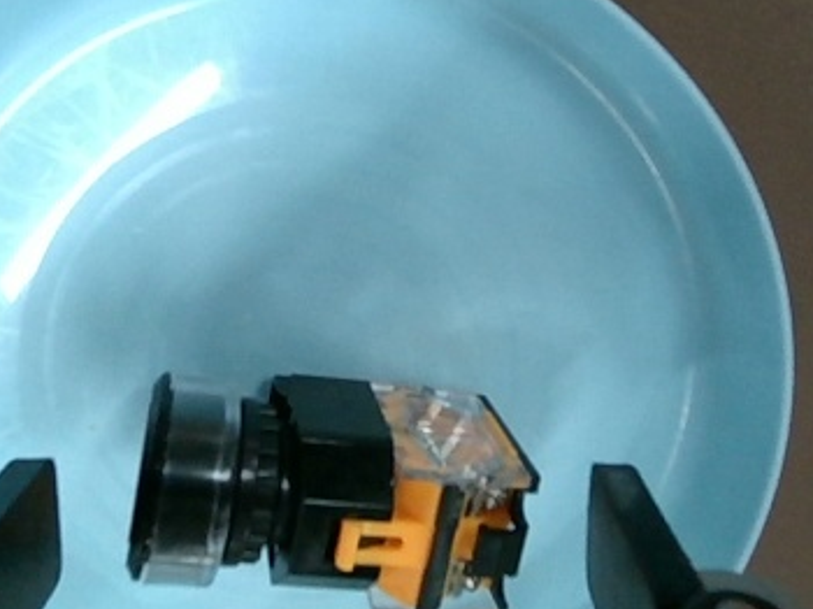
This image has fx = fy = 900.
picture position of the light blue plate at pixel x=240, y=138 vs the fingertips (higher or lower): higher
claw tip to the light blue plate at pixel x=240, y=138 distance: 7.0 centimeters
